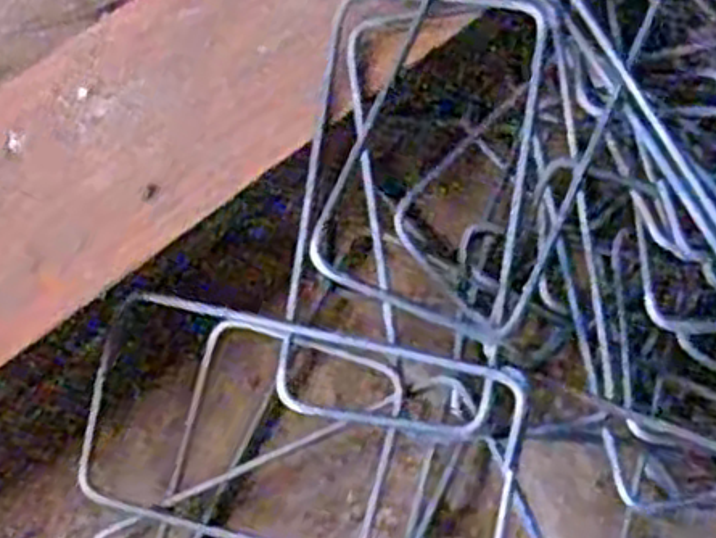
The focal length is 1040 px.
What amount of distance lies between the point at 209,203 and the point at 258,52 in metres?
0.08

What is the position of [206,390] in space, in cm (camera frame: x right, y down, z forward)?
(-7.2, 5.8, 50.9)

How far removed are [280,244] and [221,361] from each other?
2.50 inches

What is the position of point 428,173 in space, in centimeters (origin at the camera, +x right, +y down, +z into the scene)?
(3.4, -4.6, 49.8)

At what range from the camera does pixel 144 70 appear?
49.4 cm

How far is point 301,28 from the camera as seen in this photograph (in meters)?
0.49

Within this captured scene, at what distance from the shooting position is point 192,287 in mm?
493

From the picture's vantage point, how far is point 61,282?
474mm

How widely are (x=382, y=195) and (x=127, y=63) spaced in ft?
0.45

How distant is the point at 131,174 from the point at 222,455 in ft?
0.47

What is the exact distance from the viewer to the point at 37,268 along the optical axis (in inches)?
18.72

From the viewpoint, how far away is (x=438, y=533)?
520 mm

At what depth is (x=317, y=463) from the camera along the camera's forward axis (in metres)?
0.53

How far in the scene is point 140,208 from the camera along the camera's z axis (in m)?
0.48

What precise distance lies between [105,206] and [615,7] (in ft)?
0.88

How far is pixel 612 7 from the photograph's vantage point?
0.51 m

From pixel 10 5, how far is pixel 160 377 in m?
0.24

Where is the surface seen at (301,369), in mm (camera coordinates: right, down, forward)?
(-28, 50, 527)
